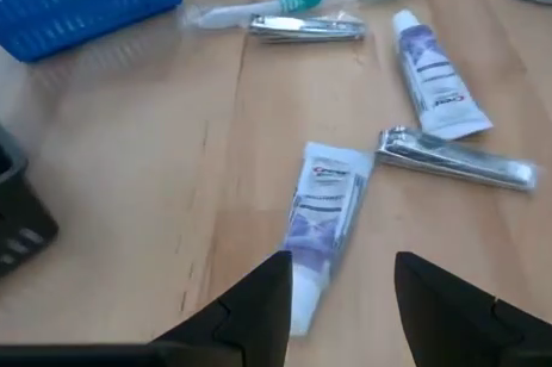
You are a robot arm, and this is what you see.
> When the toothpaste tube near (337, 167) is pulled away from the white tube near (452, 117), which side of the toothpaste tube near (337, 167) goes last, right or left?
right
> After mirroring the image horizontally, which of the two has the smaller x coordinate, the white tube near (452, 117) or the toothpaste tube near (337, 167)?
the white tube
